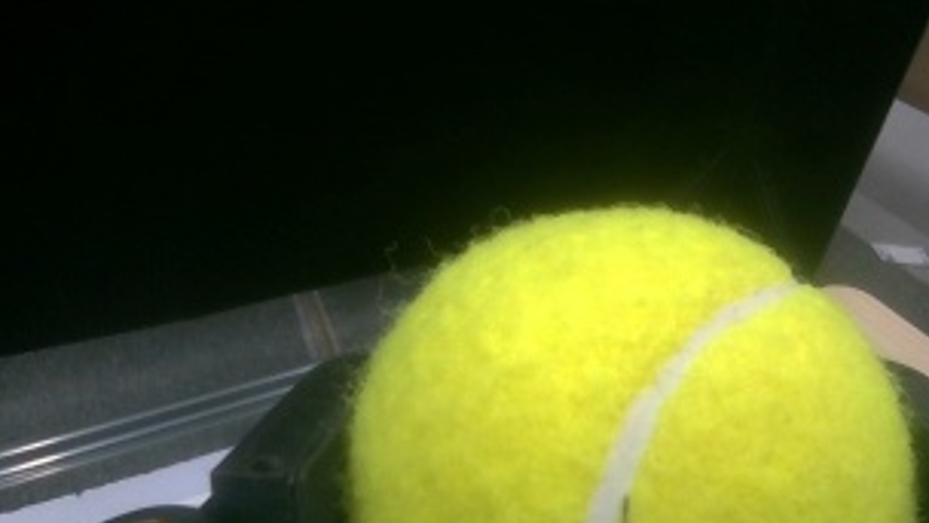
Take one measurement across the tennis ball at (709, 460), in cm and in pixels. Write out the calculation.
Physical span ≈ 6.1 cm
Edges: (352, 460), (909, 460)
Span in the image = 909 - 352 = 557 px
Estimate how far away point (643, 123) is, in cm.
129.3
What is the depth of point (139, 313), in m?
1.208
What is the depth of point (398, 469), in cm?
6.9
